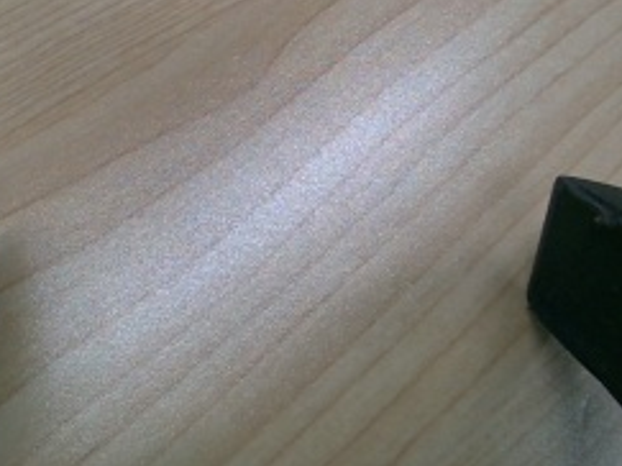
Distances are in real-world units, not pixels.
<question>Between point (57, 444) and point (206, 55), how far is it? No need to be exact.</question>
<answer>about 78 mm</answer>
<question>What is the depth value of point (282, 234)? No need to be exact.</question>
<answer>about 102 mm</answer>
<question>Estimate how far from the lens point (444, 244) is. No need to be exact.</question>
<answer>about 106 mm</answer>
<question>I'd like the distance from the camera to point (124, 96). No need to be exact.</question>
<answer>about 107 mm</answer>
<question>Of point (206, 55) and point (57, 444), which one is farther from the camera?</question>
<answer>point (206, 55)</answer>
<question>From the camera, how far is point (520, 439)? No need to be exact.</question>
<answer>about 97 mm</answer>
